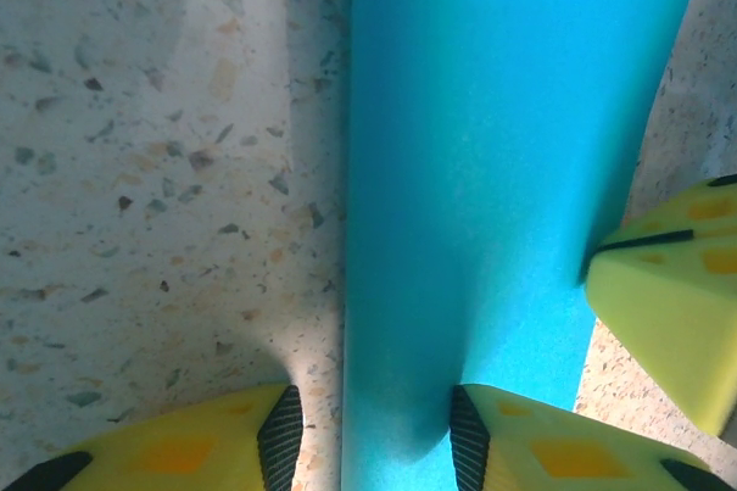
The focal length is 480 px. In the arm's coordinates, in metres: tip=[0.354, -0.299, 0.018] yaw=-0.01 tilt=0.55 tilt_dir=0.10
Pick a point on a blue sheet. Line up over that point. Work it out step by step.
Blue sheet: at (511, 54)
Where the gripper would land: (364, 393)
Gap right in the image ~ 0.027 m
Gap up in the image ~ 0.064 m
Image right, in the arm's axes = (cos(yaw), sin(yaw)) = (cos(-0.01), sin(-0.01)) = (1.000, -0.010)
Image up, in the arm's axes = (-sin(yaw), cos(yaw)) = (0.010, 1.000)
Move = gap right * image right + gap up * image up = 0.027 * (1.000, -0.010) + 0.064 * (0.010, 1.000) = (0.028, 0.064) m
Goal = tip + move = (0.354, -0.299) + (0.028, 0.064) = (0.382, -0.235) m
Length of the move = sqrt(0.028**2 + 0.064**2) = 0.070 m
Lined up already (within 0.02 m)? 0.070 >= 0.02, so no
